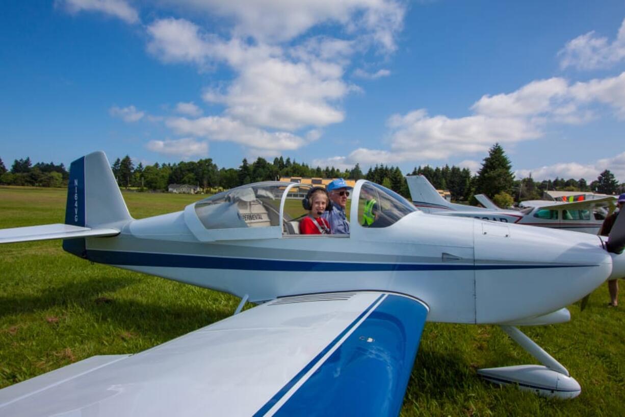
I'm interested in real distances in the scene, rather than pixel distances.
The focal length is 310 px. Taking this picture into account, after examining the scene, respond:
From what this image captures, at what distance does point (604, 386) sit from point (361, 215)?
2873 mm

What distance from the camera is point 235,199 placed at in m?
3.36

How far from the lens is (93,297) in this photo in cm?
505

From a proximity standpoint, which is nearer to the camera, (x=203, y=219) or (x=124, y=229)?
(x=203, y=219)

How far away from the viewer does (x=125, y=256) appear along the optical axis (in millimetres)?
4039

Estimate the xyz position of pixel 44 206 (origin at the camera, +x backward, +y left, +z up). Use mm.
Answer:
(-24156, 21055, 160)

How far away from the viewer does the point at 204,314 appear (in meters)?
4.48

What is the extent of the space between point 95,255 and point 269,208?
288cm

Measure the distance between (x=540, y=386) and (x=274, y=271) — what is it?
263 centimetres

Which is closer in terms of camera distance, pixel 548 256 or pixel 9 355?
pixel 548 256

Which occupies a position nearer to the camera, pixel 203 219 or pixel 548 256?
pixel 548 256

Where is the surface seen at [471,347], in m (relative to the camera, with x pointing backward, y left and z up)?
(-3.71, -1.92, -1.67)

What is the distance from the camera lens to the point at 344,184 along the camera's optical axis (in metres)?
3.58

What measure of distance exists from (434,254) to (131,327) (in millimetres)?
3874

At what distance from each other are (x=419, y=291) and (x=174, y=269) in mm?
2744

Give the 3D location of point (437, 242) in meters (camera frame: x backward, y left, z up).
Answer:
(-2.61, -1.06, -0.29)

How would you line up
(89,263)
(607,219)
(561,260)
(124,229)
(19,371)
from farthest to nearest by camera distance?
(89,263)
(607,219)
(124,229)
(19,371)
(561,260)

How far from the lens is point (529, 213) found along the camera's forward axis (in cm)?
1208

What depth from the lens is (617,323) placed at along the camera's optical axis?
4504mm

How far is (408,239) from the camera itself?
105 inches

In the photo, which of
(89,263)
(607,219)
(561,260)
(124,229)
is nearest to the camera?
(561,260)

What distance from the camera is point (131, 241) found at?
397 centimetres

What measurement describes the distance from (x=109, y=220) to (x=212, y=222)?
211 cm
